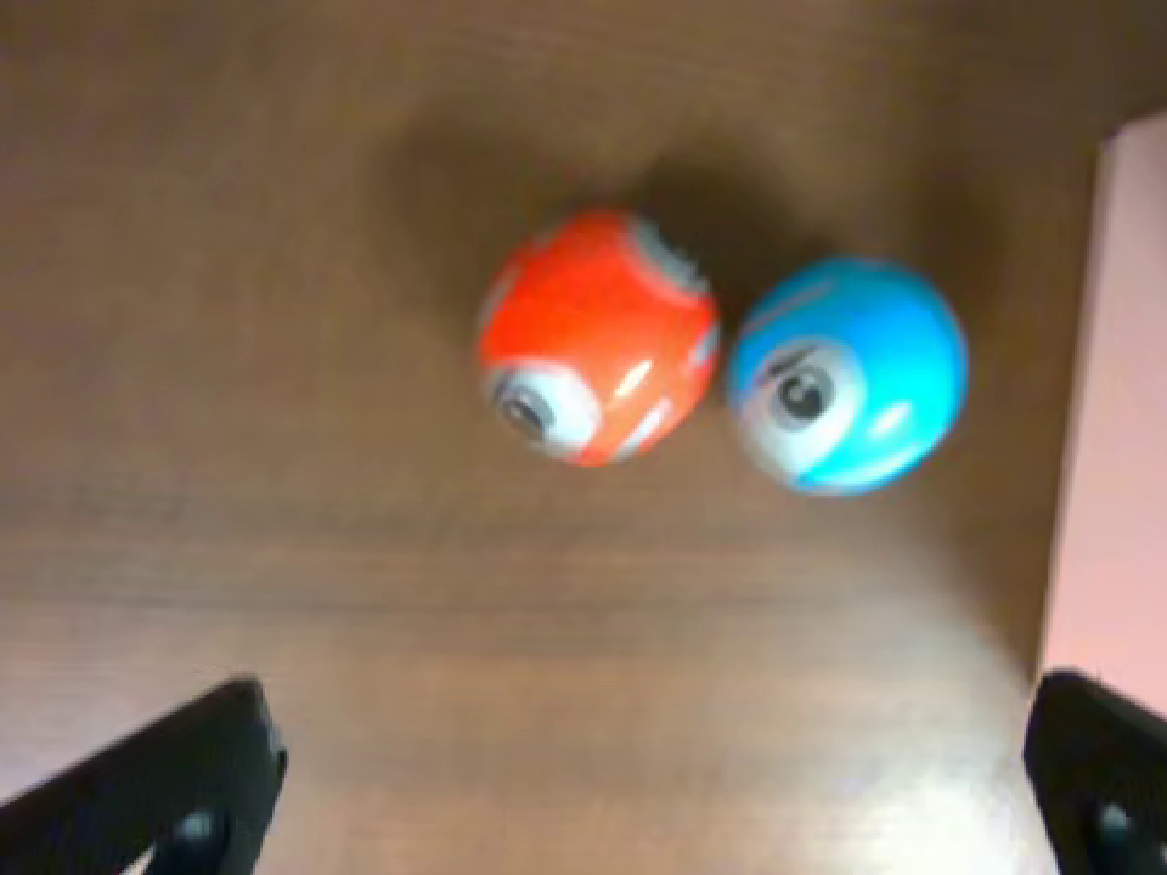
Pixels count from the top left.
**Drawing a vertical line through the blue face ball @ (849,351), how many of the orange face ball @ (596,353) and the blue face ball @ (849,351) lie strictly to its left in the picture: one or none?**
One.

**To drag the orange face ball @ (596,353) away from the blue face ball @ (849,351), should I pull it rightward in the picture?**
No.

